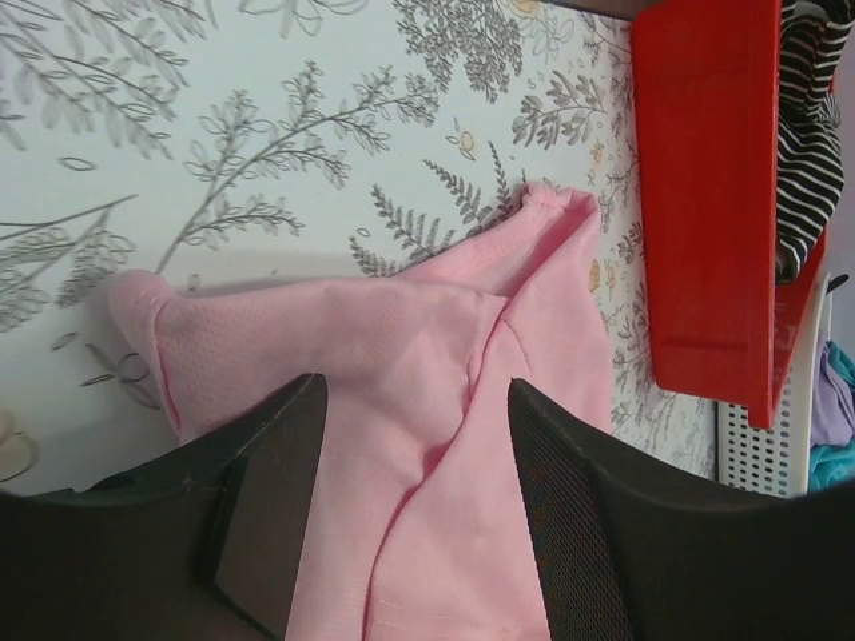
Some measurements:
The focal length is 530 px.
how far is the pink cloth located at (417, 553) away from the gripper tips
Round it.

7cm.

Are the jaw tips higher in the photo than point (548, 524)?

Yes.

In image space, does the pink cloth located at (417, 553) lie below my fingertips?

Yes.

